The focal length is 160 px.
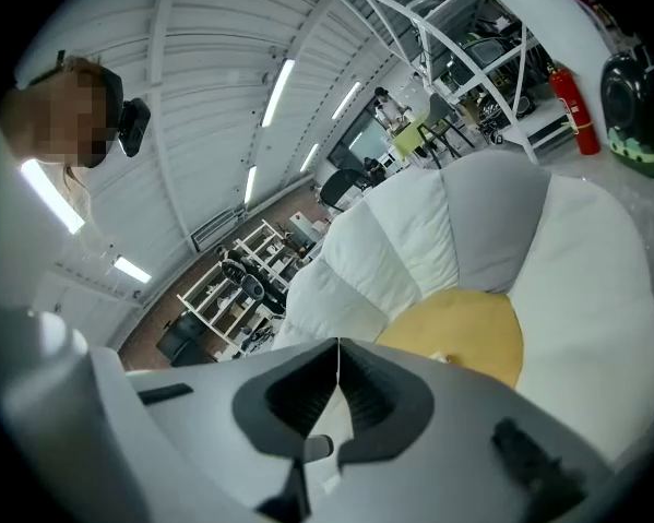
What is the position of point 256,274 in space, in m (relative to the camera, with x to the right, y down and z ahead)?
(-1.261, 0.235, 2.838)

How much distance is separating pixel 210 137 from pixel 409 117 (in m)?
3.534

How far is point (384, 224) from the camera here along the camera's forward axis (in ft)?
1.601

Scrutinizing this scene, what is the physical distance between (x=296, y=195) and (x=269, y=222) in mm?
1407

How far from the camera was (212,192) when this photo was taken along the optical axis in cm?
342.3

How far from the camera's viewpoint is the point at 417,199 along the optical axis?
40.6 cm

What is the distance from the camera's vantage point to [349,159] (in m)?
5.001

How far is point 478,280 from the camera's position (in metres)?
0.306

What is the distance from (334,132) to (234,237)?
479.5cm

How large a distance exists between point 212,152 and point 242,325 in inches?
162.41

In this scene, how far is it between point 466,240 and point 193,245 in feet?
17.906

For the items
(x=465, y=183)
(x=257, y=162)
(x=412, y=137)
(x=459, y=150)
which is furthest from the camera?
(x=257, y=162)

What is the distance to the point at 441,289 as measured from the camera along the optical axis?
0.407 metres

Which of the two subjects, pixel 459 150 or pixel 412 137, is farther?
pixel 412 137

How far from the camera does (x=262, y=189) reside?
5261 millimetres

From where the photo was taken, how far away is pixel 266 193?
17.577 ft

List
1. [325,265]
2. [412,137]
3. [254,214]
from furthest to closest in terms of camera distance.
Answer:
[254,214] → [412,137] → [325,265]

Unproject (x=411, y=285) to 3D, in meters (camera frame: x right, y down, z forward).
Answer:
(0.254, 0.074, 0.462)

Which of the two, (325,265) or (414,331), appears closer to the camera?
(414,331)

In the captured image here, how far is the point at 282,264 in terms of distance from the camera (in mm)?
4943

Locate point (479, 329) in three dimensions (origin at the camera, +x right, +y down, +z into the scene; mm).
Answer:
(295, 136, 235)

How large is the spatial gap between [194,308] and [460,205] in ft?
16.884

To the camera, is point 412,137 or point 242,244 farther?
point 242,244
